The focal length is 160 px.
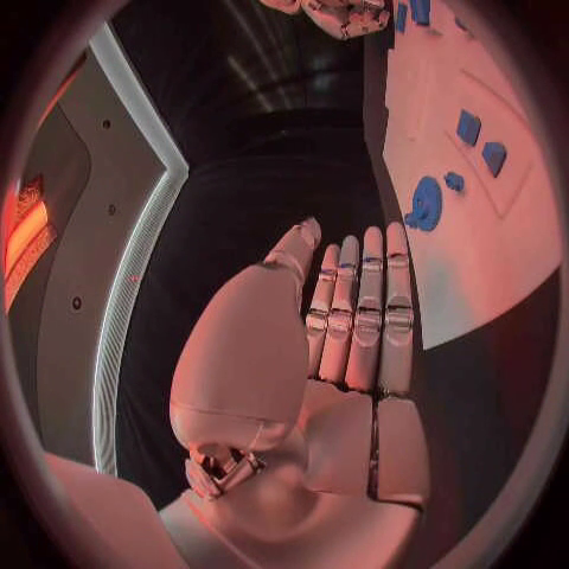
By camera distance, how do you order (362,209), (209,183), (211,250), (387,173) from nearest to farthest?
(387,173) < (362,209) < (211,250) < (209,183)

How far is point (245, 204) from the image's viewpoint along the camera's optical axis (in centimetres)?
89.7

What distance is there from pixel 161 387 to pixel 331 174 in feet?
4.543

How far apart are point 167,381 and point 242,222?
857mm

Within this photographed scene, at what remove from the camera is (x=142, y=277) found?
103.6cm

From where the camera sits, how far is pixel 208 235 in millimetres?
922

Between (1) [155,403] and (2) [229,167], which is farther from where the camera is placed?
(2) [229,167]

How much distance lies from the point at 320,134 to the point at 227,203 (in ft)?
2.474

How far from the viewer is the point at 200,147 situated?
1184 millimetres

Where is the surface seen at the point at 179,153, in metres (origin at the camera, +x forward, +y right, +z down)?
(1.195, -1.062, -1.044)

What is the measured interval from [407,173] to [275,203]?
69.4 centimetres

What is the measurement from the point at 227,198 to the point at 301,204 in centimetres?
53.3

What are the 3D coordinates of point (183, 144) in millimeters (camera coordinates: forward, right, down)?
(1119, -976, -1065)

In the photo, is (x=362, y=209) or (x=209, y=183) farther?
(x=209, y=183)

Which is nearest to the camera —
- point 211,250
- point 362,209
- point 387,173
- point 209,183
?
point 387,173

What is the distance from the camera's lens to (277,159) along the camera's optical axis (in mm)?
957

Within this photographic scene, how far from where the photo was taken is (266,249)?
2.456 ft

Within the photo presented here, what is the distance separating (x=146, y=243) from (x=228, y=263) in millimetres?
979

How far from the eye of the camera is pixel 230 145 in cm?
118.0

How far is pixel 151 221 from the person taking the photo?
1.104 metres

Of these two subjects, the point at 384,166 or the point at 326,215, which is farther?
the point at 326,215

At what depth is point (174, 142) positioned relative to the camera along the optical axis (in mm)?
1092

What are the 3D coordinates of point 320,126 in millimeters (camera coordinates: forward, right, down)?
(951, 251, -927)
